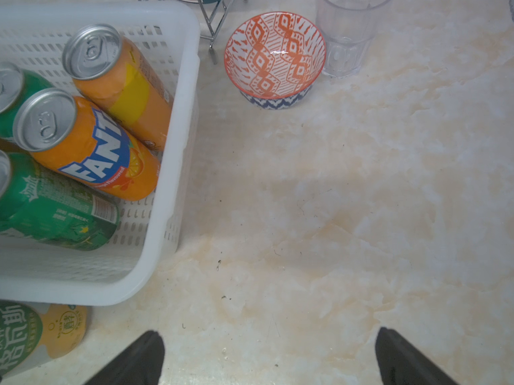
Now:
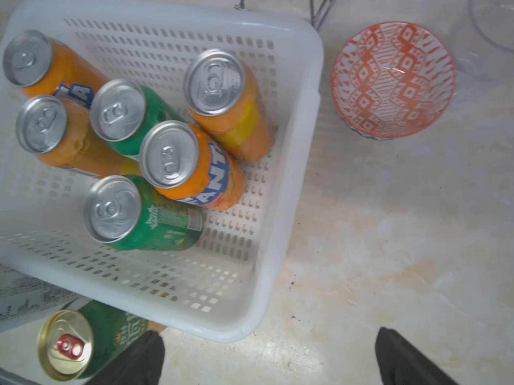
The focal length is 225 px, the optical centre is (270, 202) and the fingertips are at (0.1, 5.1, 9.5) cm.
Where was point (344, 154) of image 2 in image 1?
[256, 131]
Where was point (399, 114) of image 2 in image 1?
[296, 89]
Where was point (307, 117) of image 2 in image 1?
[187, 74]
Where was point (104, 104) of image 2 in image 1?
out of view
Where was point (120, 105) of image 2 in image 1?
out of view
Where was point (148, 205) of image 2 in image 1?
[23, 175]
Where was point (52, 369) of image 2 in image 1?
out of view
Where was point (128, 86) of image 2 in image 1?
[8, 68]
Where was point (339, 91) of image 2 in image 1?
[240, 76]
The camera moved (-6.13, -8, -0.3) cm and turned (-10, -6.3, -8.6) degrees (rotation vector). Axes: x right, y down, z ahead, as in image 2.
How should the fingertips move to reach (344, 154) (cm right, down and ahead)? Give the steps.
Match in image 1: (256, 131)
Lens distortion: small
Corrected for the turn = (256, 131) rotated by (10, 6.3, 8.6) degrees = (295, 85)
Disparity in y = 85 - 154 = -69 px
Pixels from centre = 85 - 202 = -117 px
Depth = (focal length * move down - pixels from centre * move ahead) / disparity = (225 * (-8) - (-117) * (-0.3)) / (-69) = (-1800 - 35.1) / (-69) = -1835.1 / (-69) = 26.6 cm
Right of the camera: about 8.8 cm
Down from the camera: about -5.3 cm
Offset = (right, down, depth) - fingertips = (8.8, -5.3, 26.6) - (0.1, 5.1, 9.5) = (8.7, -10.4, 17.1) cm
Between the fingers? no
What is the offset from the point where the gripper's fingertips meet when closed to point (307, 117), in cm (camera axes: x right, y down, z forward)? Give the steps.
Match in image 1: (187, 74)
Lens distortion: small
Corrected for the turn = (187, 74) rotated by (10, 6.3, 8.6) degrees = (230, 10)
Disparity in y = 10 - 117 = -107 px
Pixels from centre = 10 - 202 = -192 px
Depth = (focal length * move down - pixels from centre * move ahead) / disparity = (225 * (-8) - (-192) * (-0.3)) / (-107) = (-1800 - 57.6) / (-107) = -1857.6 / (-107) = 17.4 cm
Right of the camera: about 2.8 cm
Down from the camera: about -6.1 cm
Offset = (right, down, depth) - fingertips = (2.8, -6.1, 17.4) - (0.1, 5.1, 9.5) = (2.7, -11.2, 7.9) cm
Between the fingers? no
